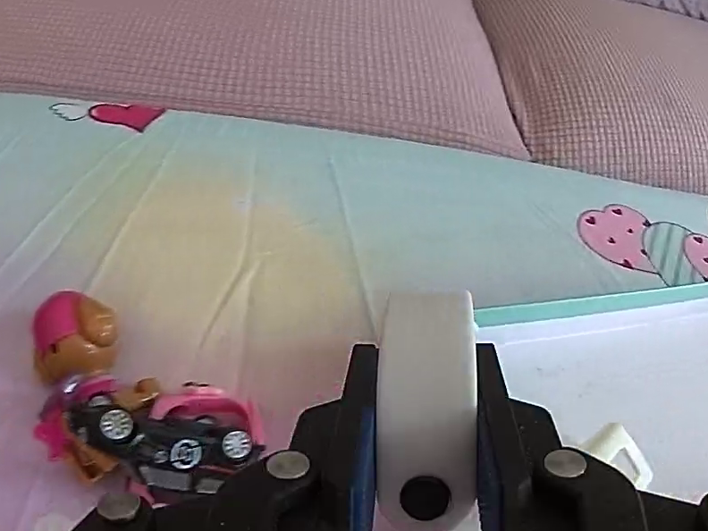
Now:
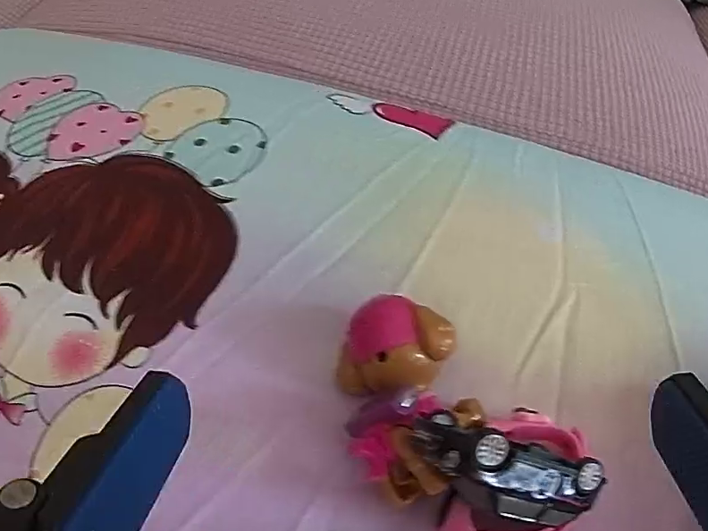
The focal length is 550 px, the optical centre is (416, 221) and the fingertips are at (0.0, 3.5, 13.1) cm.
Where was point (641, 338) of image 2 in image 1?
[329, 299]
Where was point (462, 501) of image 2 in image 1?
[130, 475]
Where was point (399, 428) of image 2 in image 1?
[63, 413]
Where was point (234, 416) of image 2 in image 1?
out of view
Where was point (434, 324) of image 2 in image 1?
[93, 313]
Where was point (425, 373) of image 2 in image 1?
[101, 359]
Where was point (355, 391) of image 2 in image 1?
[48, 383]
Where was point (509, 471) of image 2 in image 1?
[140, 443]
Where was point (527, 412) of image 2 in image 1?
[197, 386]
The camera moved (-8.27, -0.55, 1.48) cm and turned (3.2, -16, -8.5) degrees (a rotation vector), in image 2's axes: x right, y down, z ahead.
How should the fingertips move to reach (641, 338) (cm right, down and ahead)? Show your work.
Same point in image 1: (329, 299)
Lens distortion: too large to triangulate
Depth by eye ≈ 24.6 cm
Right of the camera ≈ 10.9 cm
Down from the camera ≈ 5.6 cm
Offset = (right, down, depth) - fingertips = (10.9, 5.6, 24.6) - (0.0, 3.5, 13.1) = (10.9, 2.1, 11.5) cm
If I closed now, would that point be between the fingertips? no
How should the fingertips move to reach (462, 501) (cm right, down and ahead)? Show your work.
Same point in image 1: (130, 475)
Lens distortion: too large to triangulate
Depth by eye ≈ 16.7 cm
Right of the camera ≈ 1.5 cm
Down from the camera ≈ 9.4 cm
Offset = (right, down, depth) - fingertips = (1.5, 9.4, 16.7) - (0.0, 3.5, 13.1) = (1.5, 5.9, 3.6) cm
If I closed now, would that point be between the fingertips? no
